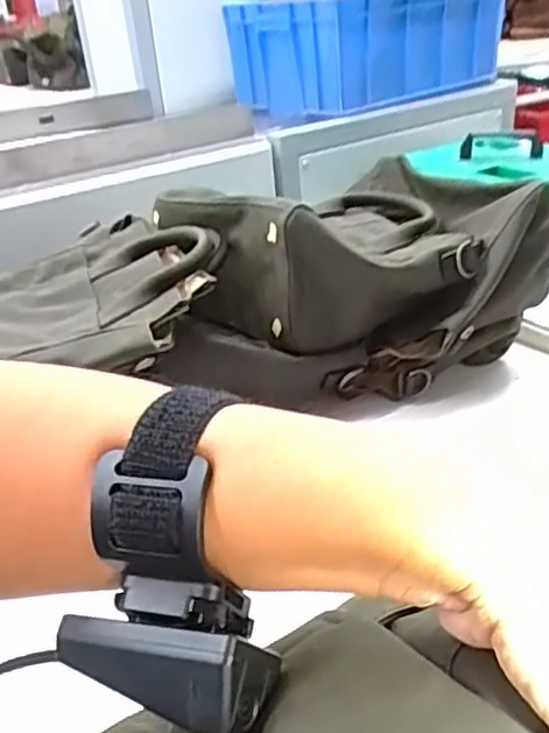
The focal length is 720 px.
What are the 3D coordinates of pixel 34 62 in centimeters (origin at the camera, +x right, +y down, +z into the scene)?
(-76.4, -95.3, 248.7)

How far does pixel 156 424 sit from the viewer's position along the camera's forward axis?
0.698 feet

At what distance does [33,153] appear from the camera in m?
1.178

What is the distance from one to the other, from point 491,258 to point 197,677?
1.682ft

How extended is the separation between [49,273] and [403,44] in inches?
43.25

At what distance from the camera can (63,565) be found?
224 millimetres

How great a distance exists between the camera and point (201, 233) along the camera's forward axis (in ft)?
2.079

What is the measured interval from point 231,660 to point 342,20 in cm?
146.7

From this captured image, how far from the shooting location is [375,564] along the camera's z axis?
193 mm

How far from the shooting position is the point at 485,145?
1373 mm

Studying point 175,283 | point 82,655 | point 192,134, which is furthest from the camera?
point 192,134

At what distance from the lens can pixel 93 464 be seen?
8.44 inches

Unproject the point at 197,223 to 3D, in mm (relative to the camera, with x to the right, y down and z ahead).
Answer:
(-68, -124, 667)

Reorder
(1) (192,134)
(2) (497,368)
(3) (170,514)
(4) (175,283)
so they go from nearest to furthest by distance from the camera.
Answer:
1. (3) (170,514)
2. (4) (175,283)
3. (2) (497,368)
4. (1) (192,134)

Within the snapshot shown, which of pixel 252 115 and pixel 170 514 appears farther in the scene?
pixel 252 115

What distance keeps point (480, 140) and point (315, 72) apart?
36.7cm

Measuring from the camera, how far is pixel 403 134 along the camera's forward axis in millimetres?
1617

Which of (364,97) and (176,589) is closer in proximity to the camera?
(176,589)

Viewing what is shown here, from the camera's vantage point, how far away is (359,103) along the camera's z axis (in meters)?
1.537

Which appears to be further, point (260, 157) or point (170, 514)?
point (260, 157)

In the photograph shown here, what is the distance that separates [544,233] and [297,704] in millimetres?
560

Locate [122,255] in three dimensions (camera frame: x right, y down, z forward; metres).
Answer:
(-0.134, -0.095, 0.664)

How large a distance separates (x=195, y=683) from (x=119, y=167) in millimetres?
1178
